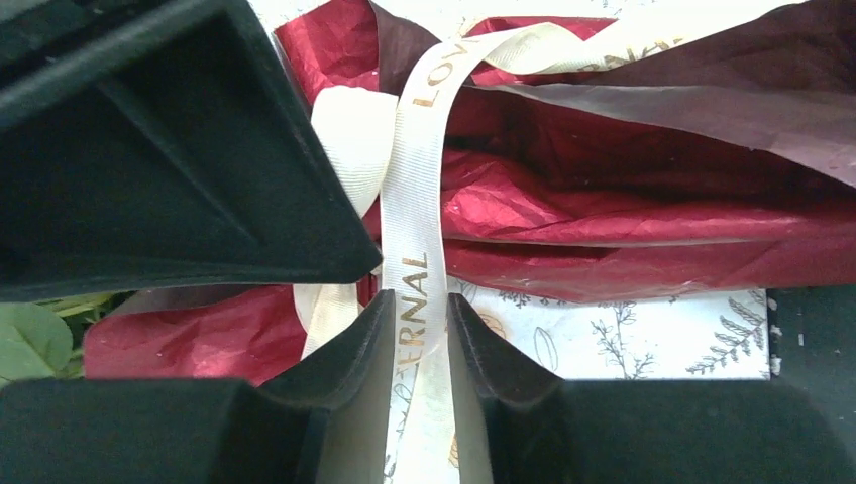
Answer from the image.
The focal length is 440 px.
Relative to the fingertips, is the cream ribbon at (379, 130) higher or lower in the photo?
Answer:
Higher.
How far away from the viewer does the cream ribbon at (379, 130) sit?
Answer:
About 5.0 in.
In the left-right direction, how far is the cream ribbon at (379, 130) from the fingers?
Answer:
Left: 0.5 in.
